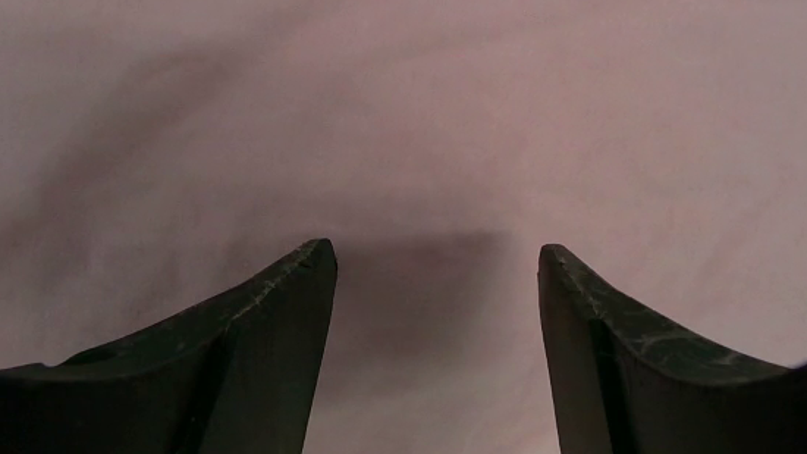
Prompt: The pink cloth seen at (481, 53) — how far ahead of the fingertips along the approach axis, in cm?
Response: Roughly 5 cm.

